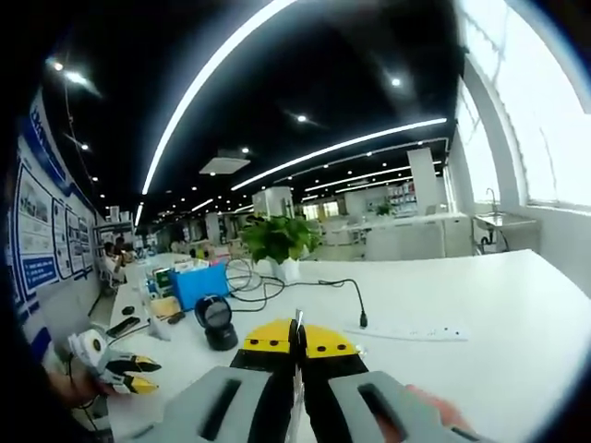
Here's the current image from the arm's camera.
- is the blue box at <198, 283> nearer to camera compared to the potted plant at <280, 243>
= Yes.
- is the spot at <379, 123> nearer to camera compared to the spot at <226, 209>
= Yes.
- is the spot at <439, 157> nearer to camera compared to the spot at <452, 284>
= No.
- is the spot at <396, 98> nearer to camera compared to the spot at <247, 206>
= Yes.
